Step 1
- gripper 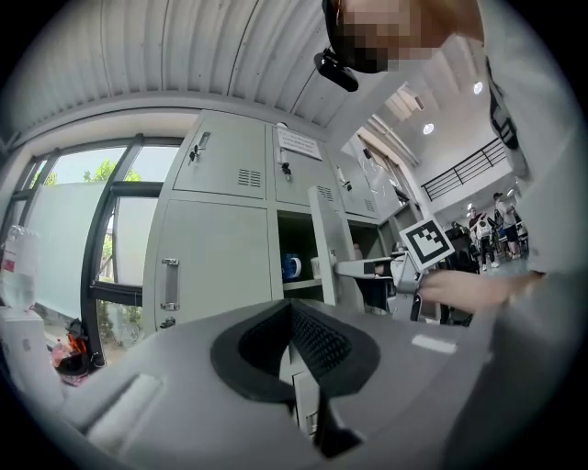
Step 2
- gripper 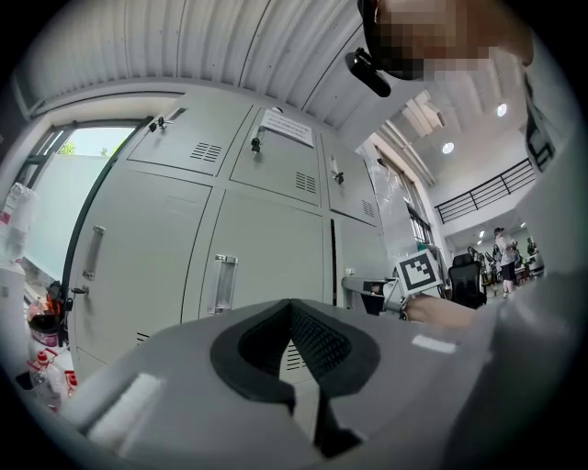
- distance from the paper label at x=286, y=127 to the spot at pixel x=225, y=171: 34.1 cm.
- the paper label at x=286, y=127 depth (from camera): 46.6 cm.
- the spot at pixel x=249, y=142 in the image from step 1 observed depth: 44.9 cm.
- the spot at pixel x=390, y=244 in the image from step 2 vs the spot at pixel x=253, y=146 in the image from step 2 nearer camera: The spot at pixel x=253, y=146 in the image from step 2.
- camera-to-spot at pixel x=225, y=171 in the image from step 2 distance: 30.3 cm.
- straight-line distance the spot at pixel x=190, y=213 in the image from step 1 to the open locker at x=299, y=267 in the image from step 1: 33.1 cm.
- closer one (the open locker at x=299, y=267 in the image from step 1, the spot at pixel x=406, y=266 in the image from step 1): The spot at pixel x=406, y=266 in the image from step 1.
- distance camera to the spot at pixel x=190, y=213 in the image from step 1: 29.0 cm.
